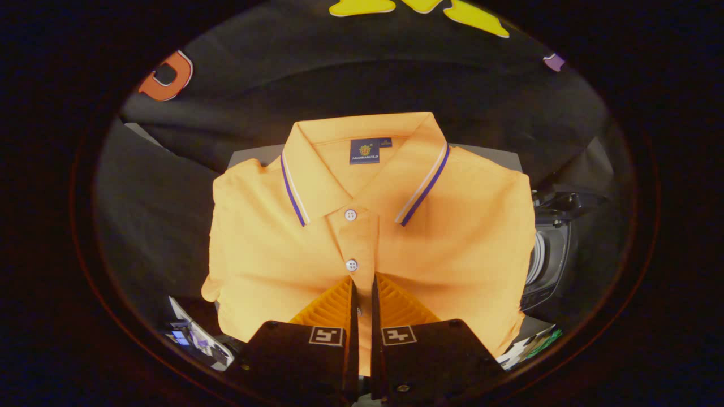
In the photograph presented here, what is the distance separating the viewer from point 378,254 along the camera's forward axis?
0.138 meters

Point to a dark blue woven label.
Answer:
(370, 151)

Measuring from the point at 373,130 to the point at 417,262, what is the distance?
0.464 ft

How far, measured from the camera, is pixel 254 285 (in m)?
0.138

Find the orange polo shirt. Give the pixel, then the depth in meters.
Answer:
[271, 248], 0.150 meters

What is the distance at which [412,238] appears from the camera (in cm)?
13.9

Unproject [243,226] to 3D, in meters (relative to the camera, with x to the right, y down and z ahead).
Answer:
(-0.132, 0.025, 0.160)

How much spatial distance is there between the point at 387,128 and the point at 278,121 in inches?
20.52

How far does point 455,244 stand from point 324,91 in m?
0.510

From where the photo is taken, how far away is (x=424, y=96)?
1.401 feet

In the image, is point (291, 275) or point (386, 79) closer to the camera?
point (291, 275)

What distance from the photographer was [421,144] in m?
0.151

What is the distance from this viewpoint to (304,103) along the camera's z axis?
43.4 centimetres

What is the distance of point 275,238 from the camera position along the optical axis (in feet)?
0.500

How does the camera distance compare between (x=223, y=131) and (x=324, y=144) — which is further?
(x=223, y=131)

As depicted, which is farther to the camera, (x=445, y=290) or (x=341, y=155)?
(x=341, y=155)

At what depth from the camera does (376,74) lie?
1.099 ft

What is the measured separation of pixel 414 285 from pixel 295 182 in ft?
0.471

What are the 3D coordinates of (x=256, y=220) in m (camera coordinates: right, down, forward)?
(-0.111, 0.016, 0.159)
